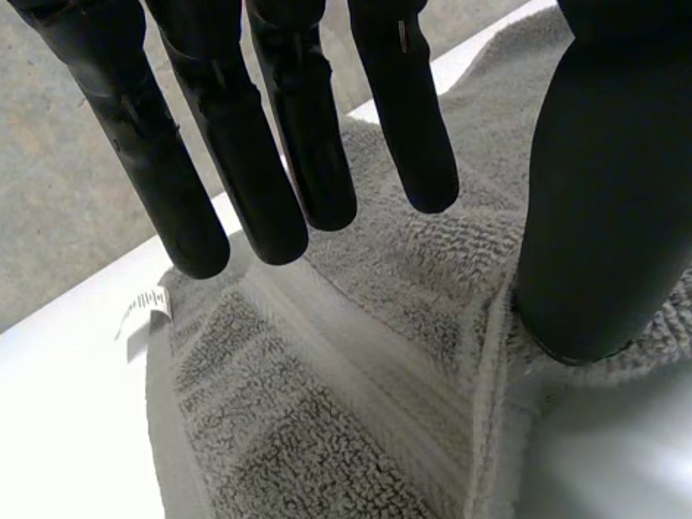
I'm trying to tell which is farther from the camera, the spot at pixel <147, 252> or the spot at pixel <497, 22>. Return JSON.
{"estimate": "spot at pixel <497, 22>"}
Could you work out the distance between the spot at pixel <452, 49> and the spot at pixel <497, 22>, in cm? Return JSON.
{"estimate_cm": 6.9}
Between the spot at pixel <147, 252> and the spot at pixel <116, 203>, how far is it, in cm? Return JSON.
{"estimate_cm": 7.2}
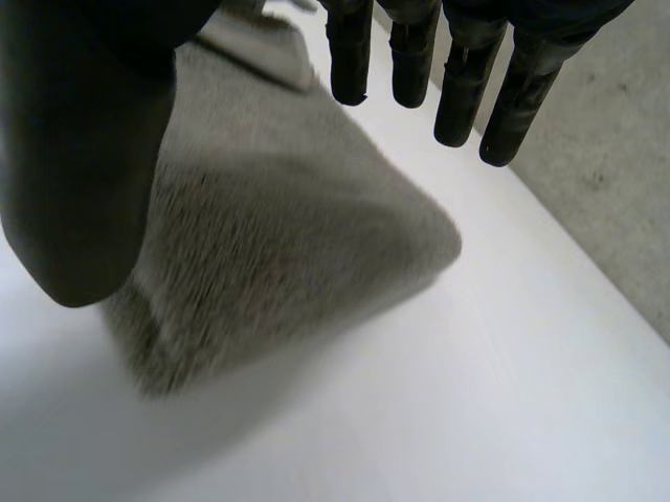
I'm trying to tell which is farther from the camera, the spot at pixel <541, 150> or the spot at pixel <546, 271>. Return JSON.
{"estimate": "spot at pixel <541, 150>"}
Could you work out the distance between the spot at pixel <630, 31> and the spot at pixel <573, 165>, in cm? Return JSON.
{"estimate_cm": 17.1}
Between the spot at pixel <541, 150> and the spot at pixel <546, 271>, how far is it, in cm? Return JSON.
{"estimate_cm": 20.7}
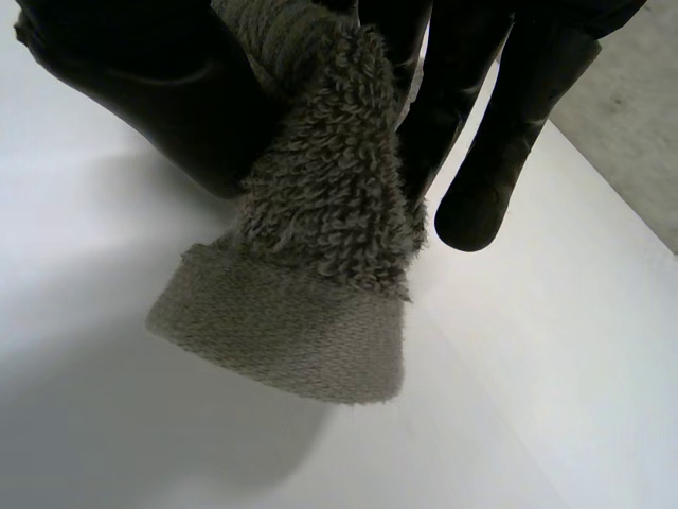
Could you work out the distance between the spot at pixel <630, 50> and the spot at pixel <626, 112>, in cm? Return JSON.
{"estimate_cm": 8.1}
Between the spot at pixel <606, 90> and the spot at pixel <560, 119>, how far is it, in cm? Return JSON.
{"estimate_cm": 6.7}
